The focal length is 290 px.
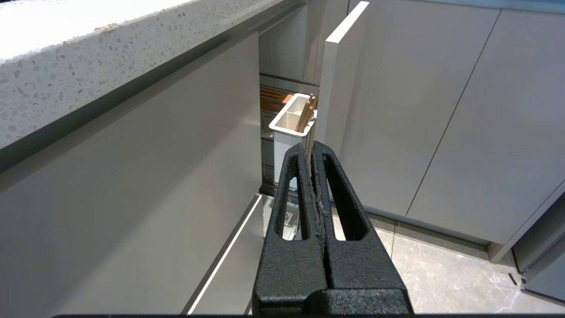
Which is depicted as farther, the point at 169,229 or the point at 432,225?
the point at 432,225

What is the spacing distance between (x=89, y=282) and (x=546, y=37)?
869 millimetres

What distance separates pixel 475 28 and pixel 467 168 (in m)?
0.39

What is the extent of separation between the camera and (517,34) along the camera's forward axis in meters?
0.61

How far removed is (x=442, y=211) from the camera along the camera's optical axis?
0.95m

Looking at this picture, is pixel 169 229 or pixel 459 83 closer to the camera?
pixel 169 229

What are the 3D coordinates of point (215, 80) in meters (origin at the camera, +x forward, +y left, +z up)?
(0.354, 0.082, 0.095)

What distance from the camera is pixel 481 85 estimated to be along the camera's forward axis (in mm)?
694

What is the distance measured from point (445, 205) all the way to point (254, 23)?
0.84 meters

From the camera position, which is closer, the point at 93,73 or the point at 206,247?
the point at 93,73

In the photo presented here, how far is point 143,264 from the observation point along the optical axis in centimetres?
31.4

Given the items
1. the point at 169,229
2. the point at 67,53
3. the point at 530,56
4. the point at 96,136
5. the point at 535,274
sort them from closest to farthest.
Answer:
1. the point at 67,53
2. the point at 96,136
3. the point at 169,229
4. the point at 530,56
5. the point at 535,274

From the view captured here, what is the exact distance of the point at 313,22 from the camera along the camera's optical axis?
708 mm

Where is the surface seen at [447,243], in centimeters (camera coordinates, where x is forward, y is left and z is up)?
(104.1, -59.4, -30.5)

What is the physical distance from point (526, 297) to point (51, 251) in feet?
4.05

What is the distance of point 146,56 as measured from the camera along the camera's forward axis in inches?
8.37

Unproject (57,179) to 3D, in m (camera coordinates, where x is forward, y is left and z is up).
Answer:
(0.196, 0.154, -0.014)

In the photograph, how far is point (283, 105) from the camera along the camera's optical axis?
2.168 feet

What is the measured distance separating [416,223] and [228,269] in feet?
2.61

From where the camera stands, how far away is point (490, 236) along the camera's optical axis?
3.083ft

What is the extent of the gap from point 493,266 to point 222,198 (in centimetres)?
101.5

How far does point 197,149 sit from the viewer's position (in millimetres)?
358

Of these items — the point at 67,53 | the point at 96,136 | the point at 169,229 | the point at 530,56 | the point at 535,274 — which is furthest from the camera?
the point at 535,274
